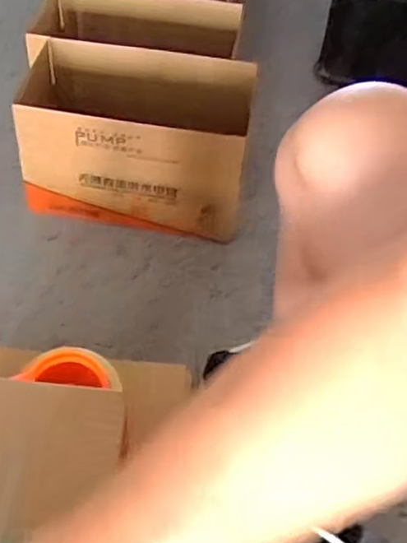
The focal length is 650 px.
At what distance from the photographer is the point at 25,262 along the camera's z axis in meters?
0.979

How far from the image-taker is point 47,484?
1.346ft

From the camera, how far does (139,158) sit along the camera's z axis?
90.4 cm

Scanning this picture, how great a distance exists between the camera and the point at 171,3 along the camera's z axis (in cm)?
108.2

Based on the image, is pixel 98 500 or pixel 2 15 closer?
pixel 98 500

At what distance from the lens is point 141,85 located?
102.6cm

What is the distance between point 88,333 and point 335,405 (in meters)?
0.650

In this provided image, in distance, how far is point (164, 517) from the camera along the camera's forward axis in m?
0.310

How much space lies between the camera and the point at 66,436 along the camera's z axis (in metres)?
0.425

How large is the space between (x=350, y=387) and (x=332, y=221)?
0.192 m

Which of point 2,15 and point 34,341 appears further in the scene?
point 2,15

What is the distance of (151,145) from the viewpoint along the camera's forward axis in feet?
2.874

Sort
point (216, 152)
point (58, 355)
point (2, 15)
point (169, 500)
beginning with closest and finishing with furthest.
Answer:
1. point (169, 500)
2. point (58, 355)
3. point (216, 152)
4. point (2, 15)

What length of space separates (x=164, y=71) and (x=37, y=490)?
730mm

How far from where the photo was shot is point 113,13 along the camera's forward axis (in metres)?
1.111

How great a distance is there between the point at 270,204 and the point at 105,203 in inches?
11.00

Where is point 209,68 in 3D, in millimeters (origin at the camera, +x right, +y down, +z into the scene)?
(8, -311, 968)

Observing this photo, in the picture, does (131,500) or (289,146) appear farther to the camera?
(289,146)

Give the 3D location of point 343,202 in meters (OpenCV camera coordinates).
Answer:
(0.098, -0.050, 0.465)

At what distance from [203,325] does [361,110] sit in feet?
1.791

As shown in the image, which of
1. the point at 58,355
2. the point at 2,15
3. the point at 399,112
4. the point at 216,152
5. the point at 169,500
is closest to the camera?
the point at 169,500

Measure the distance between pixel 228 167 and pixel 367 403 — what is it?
2.063 feet

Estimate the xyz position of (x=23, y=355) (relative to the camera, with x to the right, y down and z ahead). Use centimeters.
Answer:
(-19.6, 8.8, 70.0)
